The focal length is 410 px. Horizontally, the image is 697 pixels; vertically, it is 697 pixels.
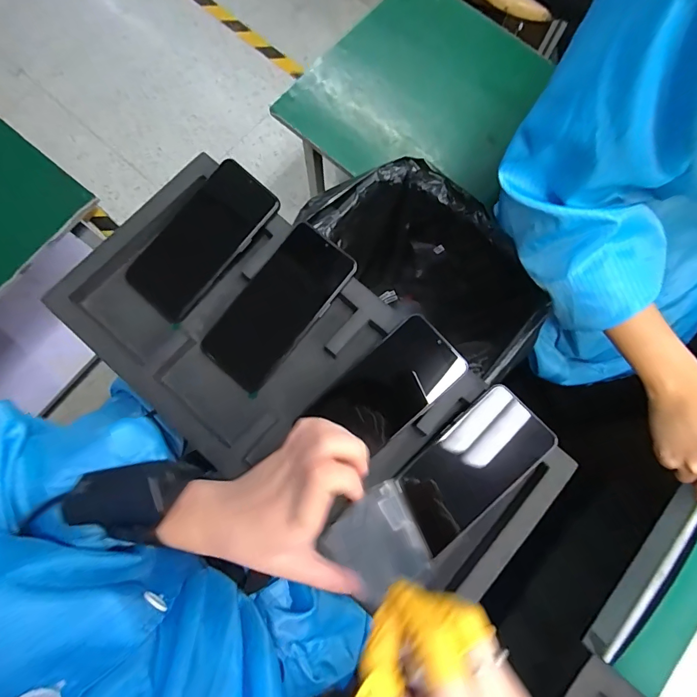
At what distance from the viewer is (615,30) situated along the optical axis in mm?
260

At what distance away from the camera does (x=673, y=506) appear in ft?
1.376

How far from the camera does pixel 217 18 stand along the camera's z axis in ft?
4.393

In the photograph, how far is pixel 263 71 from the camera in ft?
4.263

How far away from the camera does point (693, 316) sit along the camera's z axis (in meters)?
0.548

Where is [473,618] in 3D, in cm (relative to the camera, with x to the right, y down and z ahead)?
(6.3, 13.7, 20.6)

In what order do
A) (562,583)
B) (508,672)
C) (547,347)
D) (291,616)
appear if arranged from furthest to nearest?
(562,583)
(547,347)
(291,616)
(508,672)

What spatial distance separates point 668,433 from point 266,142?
1.308 metres

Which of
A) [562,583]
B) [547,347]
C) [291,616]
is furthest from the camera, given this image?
[562,583]

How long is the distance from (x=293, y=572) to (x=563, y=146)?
37.6 cm

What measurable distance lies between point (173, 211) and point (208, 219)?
0.114ft

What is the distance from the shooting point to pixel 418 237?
66.1cm

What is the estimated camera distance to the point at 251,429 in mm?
390

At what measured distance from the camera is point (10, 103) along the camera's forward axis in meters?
1.396

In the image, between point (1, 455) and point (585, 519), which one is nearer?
point (1, 455)

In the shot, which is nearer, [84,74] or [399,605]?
[399,605]

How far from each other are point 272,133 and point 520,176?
44.41 inches

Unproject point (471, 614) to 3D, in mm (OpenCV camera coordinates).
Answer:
(63, 136, 208)

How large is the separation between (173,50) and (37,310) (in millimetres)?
919

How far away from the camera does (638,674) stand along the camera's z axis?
35.9cm

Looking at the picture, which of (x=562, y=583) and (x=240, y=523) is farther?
(x=562, y=583)

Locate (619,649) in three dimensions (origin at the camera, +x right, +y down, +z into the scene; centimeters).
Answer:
(23.9, 26.6, 35.9)

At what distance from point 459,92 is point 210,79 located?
0.937m
